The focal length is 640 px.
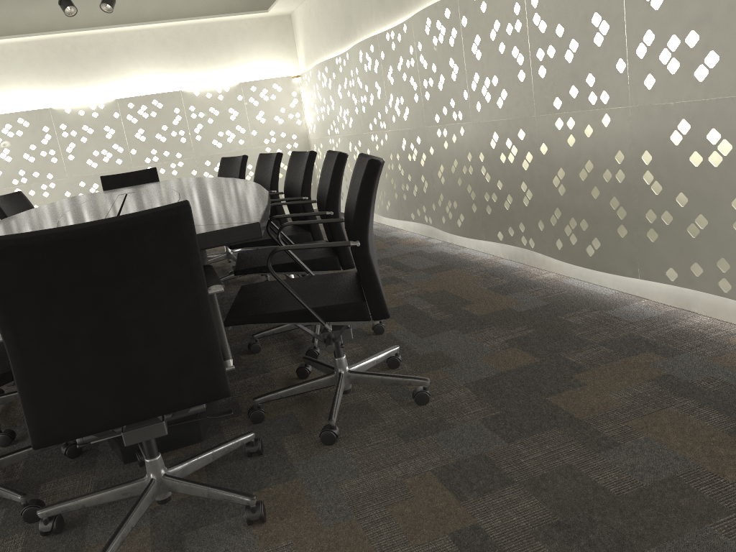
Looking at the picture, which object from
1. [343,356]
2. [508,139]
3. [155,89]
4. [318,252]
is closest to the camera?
[343,356]

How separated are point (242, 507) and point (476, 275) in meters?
2.02

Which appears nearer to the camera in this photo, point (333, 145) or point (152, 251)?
point (152, 251)

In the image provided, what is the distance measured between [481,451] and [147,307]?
89 cm

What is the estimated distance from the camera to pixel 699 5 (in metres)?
1.94

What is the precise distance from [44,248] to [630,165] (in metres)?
2.00

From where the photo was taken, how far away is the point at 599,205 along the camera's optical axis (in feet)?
8.46

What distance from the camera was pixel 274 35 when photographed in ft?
21.5

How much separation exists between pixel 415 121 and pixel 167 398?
10.0 feet

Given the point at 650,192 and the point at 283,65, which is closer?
the point at 650,192

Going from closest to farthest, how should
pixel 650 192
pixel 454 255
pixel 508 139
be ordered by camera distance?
1. pixel 650 192
2. pixel 508 139
3. pixel 454 255

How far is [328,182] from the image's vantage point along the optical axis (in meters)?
2.65

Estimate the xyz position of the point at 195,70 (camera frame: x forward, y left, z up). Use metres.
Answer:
(6.37, 1.72, 2.06)

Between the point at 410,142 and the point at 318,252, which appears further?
the point at 410,142

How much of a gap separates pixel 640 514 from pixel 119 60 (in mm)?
6208

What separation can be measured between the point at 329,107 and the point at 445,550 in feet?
16.4

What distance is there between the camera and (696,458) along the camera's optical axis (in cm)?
145

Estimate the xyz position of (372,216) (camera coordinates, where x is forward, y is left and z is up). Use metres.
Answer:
(1.82, -0.01, 0.17)

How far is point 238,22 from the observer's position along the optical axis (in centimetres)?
643

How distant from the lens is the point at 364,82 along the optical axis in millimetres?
4799

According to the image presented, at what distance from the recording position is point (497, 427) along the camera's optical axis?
5.68 ft

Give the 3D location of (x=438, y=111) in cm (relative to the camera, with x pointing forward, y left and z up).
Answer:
(378, -42, 97)

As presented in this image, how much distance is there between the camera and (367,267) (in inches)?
69.0
